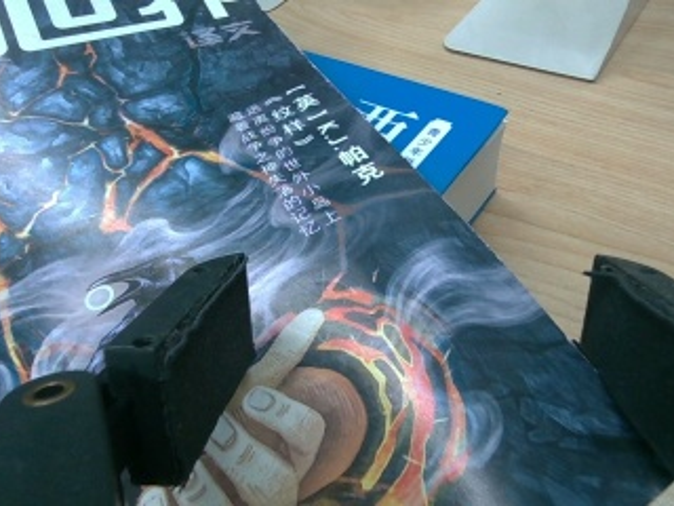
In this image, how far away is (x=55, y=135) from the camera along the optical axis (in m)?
0.144

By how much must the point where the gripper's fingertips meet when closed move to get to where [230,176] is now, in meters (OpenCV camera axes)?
(-0.048, -0.027, 0.016)

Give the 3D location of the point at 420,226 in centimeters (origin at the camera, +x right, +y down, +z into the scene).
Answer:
(1.8, -0.6, 10.0)

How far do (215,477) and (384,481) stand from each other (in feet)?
0.093

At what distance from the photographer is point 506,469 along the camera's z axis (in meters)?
0.069

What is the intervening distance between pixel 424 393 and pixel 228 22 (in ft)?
0.563

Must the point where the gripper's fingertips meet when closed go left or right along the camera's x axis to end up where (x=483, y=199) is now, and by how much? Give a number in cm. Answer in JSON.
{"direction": "right", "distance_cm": 3.6}

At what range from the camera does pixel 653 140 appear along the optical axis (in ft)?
0.574

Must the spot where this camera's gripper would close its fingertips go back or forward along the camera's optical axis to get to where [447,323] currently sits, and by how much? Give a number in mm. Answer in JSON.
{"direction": "back", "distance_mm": 26}

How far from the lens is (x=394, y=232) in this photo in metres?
0.100

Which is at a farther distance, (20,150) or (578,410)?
(20,150)

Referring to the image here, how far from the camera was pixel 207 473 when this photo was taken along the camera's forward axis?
0.079 m

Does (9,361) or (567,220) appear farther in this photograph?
(567,220)

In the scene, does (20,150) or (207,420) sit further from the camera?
(20,150)

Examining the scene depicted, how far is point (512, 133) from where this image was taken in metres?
0.196

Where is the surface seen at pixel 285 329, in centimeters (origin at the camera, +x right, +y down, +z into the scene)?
(-1.0, 1.5, 9.2)

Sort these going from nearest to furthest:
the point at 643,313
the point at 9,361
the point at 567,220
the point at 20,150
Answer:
the point at 643,313
the point at 9,361
the point at 20,150
the point at 567,220

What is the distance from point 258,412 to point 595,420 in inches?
2.27

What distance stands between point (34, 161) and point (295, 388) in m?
0.106

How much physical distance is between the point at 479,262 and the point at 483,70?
170 millimetres

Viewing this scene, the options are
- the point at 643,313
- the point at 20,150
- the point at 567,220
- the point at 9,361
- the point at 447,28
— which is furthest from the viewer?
the point at 447,28

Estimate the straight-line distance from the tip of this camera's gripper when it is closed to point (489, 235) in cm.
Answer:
6.9

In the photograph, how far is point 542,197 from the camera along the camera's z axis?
0.564ft

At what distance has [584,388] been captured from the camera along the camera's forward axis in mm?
74

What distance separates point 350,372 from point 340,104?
0.091 m

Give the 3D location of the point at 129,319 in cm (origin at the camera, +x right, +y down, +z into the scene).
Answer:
(-4.4, 1.4, 10.2)

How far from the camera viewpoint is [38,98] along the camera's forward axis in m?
0.153
